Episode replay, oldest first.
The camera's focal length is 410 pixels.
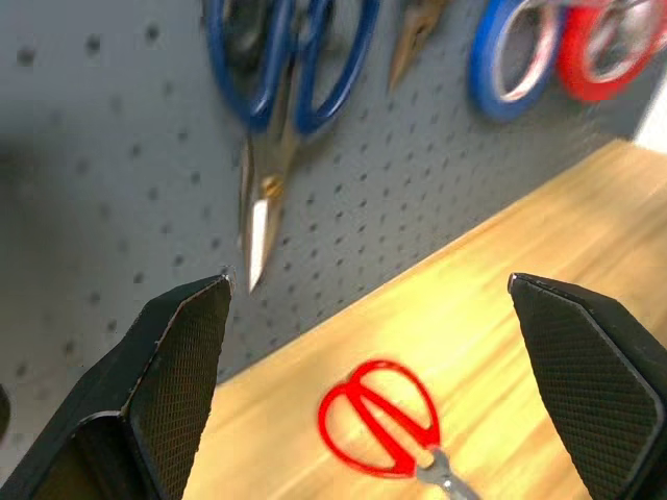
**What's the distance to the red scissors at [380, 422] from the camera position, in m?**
0.303 m or so.

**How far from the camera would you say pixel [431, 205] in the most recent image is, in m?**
0.382 m or so.

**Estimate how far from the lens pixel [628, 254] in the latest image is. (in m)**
It's 0.418 m away.

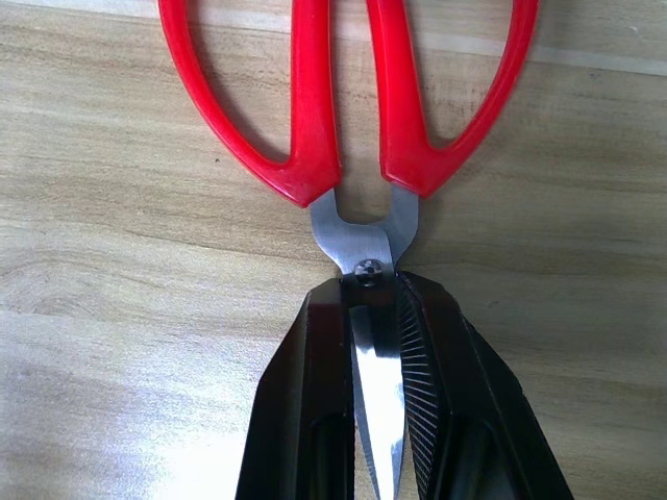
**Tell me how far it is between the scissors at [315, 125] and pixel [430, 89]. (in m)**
About 0.033 m apart.

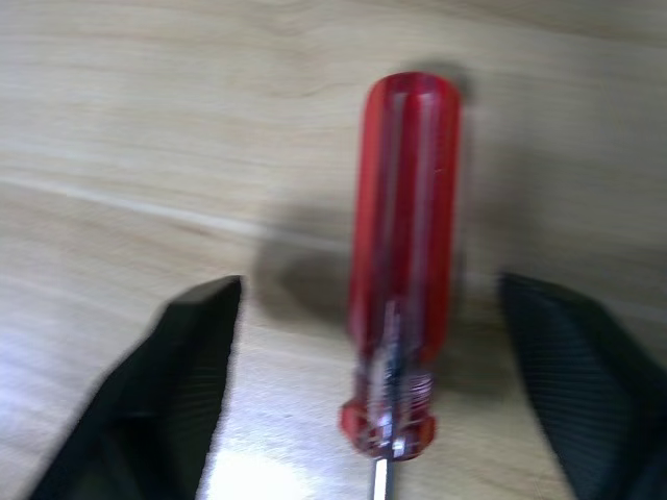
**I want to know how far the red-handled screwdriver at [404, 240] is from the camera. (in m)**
0.092 m, roughly.

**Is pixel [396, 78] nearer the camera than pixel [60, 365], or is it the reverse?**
Should be pixel [396, 78].

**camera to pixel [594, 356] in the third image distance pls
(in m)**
Pixel [594, 356] in the third image sits about 0.065 m away.

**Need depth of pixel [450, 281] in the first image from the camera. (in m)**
Pixel [450, 281] in the first image sits about 0.401 m away.

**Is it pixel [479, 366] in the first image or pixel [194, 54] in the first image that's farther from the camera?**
It's pixel [479, 366] in the first image.

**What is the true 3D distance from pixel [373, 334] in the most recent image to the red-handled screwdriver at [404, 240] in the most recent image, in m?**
I get 0.022 m.

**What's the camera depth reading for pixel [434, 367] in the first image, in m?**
Around 0.336 m.

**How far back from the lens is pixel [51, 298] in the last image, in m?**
Its depth is about 0.126 m.

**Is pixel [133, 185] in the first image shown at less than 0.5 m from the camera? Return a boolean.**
True

